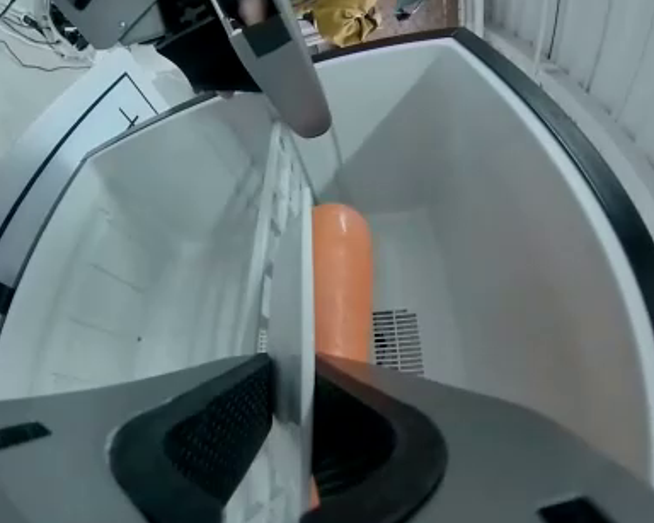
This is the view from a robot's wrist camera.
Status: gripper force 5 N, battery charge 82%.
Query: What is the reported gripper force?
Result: The reported gripper force is 5 N.
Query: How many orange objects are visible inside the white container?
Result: There is one orange object visible inside the white container.
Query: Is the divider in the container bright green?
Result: No, it is white.
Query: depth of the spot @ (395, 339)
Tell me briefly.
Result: Depth: 26.5 cm.
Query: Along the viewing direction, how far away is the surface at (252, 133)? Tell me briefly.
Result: 20.8 cm or so.
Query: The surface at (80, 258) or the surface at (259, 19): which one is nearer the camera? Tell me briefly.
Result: the surface at (259, 19)
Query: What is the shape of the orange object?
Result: A cylinder with a rounded end.
